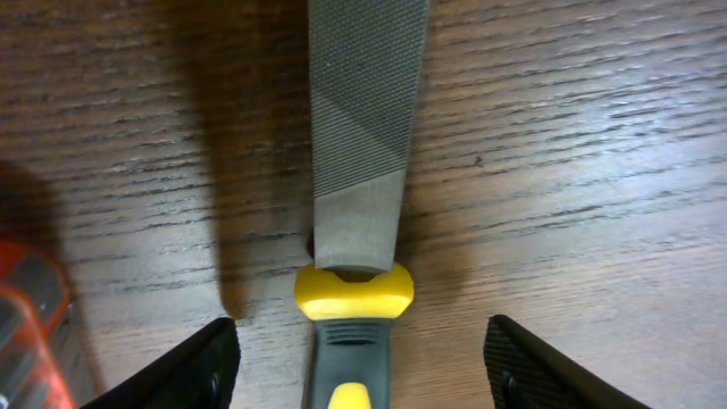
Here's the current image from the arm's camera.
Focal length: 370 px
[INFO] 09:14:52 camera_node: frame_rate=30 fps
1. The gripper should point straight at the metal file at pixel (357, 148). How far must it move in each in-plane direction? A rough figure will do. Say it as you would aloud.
zero millimetres left, fifty-four millimetres up
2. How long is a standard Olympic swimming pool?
A standard Olympic swimming pool is 50 metres long.
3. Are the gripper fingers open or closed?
The gripper fingers are open.
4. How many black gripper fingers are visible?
Two
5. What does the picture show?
A metal file with a yellow and black handle lies on a dark wood-grain surface, with two black gripper fingers at the bottom edge and a red object at the left.
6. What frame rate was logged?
30 fps
